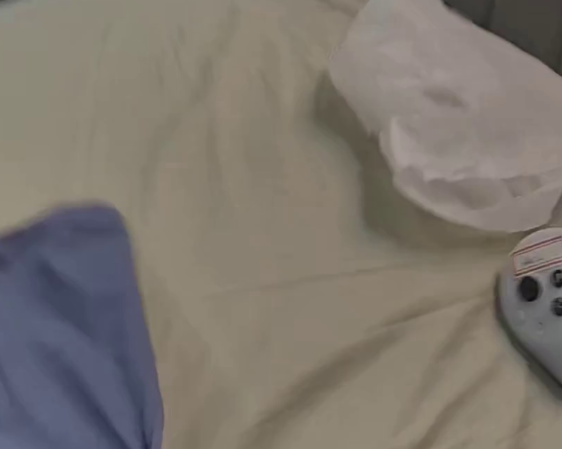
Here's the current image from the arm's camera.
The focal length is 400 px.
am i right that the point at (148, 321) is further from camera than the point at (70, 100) No.
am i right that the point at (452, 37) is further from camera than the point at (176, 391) Yes.
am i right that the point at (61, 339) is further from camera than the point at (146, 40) No.
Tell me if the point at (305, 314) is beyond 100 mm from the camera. Yes.
